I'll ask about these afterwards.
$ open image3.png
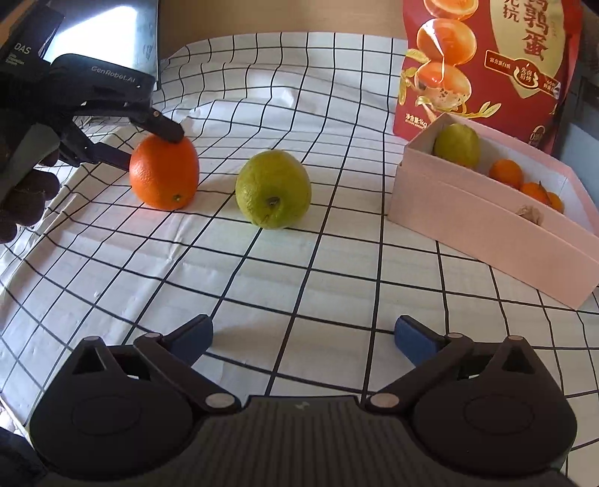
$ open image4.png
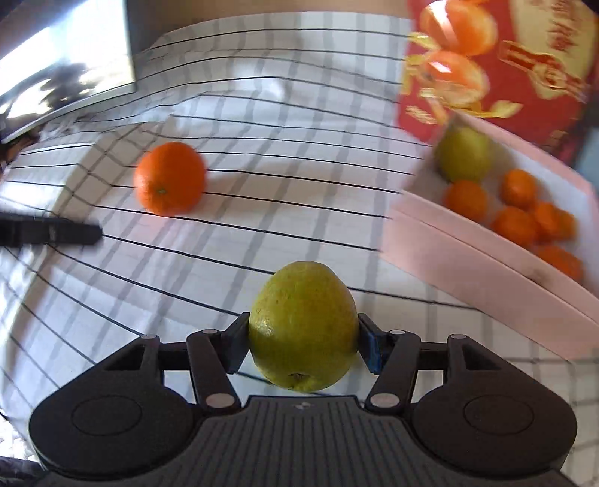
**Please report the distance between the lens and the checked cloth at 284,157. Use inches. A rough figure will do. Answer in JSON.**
{"result_in": 12}

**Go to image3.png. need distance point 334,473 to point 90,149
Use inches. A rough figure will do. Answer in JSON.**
{"result_in": 11}

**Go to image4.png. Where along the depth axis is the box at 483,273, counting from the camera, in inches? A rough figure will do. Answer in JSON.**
{"result_in": 6}

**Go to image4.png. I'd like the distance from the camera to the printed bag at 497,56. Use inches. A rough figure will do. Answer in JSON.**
{"result_in": 7}

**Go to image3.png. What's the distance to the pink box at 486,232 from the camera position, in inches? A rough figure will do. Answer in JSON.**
{"result_in": 7}

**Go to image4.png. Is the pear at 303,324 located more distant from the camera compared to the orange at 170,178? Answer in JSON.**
{"result": false}

